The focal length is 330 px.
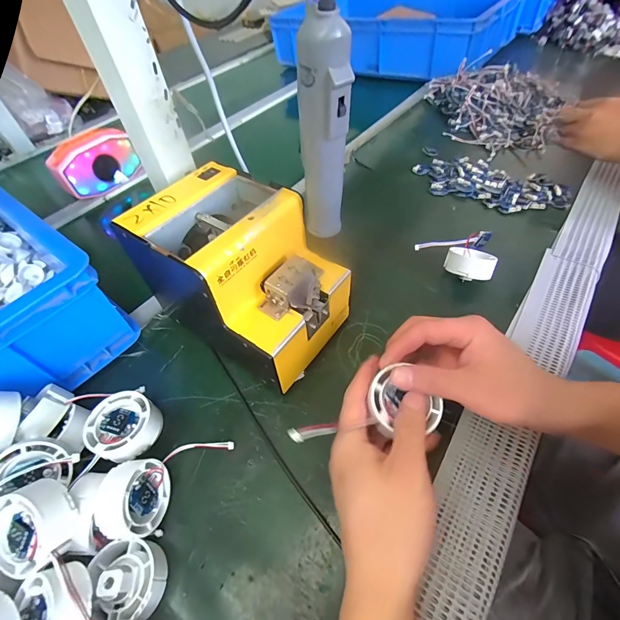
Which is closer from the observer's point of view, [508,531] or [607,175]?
[508,531]

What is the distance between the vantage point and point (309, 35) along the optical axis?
0.199 m

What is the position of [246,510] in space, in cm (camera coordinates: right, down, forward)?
(-5.3, 16.7, 27.5)

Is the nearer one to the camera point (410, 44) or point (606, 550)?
point (606, 550)

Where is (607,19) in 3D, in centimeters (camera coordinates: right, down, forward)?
(81.0, -79.0, 90.0)

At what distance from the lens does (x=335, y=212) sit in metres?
0.304

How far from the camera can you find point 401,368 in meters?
0.248

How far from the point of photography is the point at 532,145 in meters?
0.603

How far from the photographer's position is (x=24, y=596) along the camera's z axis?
215 mm

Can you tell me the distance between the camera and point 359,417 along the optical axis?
0.783 ft

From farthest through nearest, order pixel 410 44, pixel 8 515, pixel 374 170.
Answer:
pixel 410 44 → pixel 374 170 → pixel 8 515

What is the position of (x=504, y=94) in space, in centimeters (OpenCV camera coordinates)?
(39.6, -44.0, 67.4)

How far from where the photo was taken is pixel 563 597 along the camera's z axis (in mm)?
322

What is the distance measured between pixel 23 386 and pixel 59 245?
139mm

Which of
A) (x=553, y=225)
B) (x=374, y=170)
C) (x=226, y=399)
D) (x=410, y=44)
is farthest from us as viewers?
(x=410, y=44)

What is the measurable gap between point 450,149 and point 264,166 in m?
0.487

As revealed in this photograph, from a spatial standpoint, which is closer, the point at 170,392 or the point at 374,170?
the point at 170,392

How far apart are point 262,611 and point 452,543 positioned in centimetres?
14.6

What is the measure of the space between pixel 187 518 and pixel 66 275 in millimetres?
239

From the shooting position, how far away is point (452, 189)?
0.528m

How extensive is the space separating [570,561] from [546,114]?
73.1 centimetres

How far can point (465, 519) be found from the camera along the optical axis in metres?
0.260

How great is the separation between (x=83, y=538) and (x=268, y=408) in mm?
167
